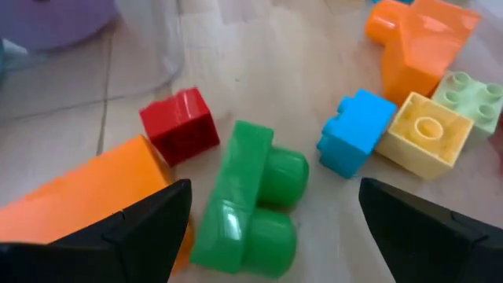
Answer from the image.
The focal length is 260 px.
Sweeping across the picture rightward, which of the small red block seen at (177, 120) or the orange block seen at (423, 30) gets touched first?
the small red block
Sweeping across the picture rightward, which of the small red block seen at (177, 120) or the orange block seen at (423, 30) gets touched first?
the small red block
When the green block seen at (472, 97) is dragged toward the photo's centre, which side of it trails, left or right?
right
After turning this image 90 degrees to the left, is the green block seen at (472, 97) in the top or bottom half?
top
